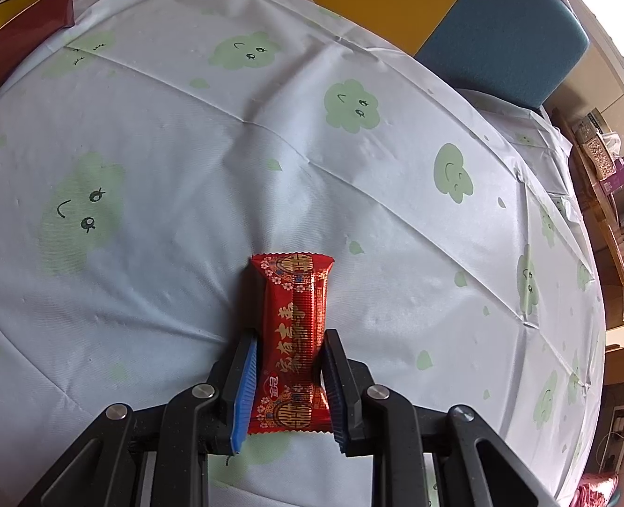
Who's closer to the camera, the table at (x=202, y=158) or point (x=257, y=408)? point (x=257, y=408)
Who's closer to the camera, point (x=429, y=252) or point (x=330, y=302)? point (x=330, y=302)
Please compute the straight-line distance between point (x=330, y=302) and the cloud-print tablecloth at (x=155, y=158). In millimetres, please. 114 mm
